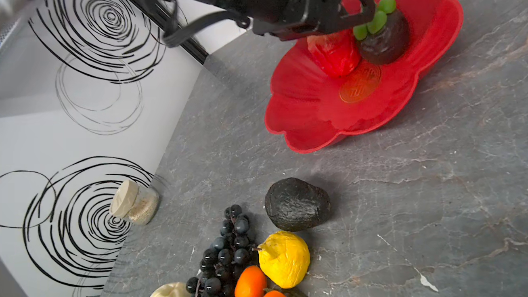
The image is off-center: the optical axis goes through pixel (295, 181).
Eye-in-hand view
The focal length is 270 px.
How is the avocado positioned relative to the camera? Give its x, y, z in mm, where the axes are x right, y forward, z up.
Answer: (7, 280, -19)
